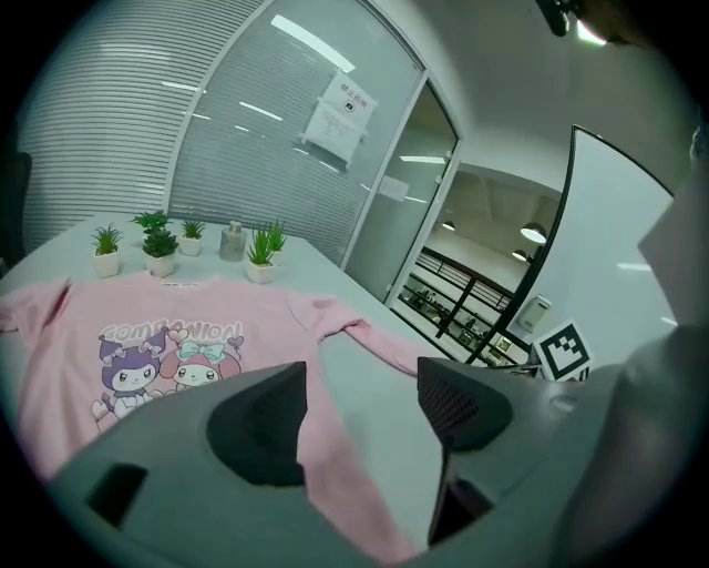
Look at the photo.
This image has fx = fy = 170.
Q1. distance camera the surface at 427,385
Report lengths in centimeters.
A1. The surface at 427,385 sits about 7.8 centimetres away.

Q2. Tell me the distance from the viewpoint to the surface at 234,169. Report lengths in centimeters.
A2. Its depth is about 56.4 centimetres.

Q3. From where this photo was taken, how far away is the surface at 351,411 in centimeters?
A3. It's roughly 17.8 centimetres from the lens.

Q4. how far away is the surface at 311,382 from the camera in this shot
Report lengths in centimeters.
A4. Somewhere near 18.7 centimetres.

